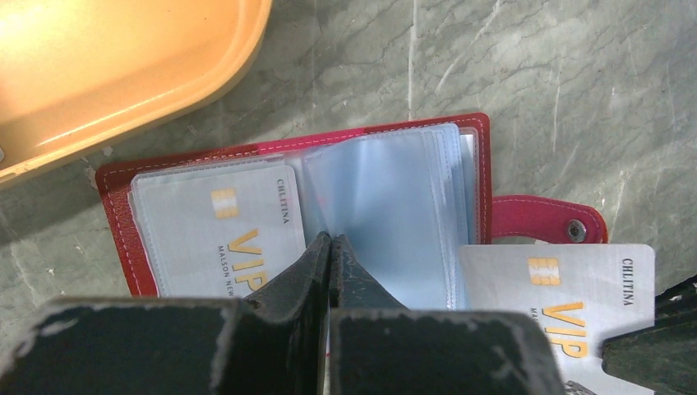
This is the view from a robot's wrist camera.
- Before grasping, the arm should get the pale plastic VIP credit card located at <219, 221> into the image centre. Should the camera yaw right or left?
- Left.
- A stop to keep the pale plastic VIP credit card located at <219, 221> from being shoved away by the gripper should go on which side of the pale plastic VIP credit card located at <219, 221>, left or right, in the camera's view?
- Left.
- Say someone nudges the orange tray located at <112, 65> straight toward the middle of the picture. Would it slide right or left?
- Right.
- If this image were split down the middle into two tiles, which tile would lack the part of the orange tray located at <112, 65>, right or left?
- Right.
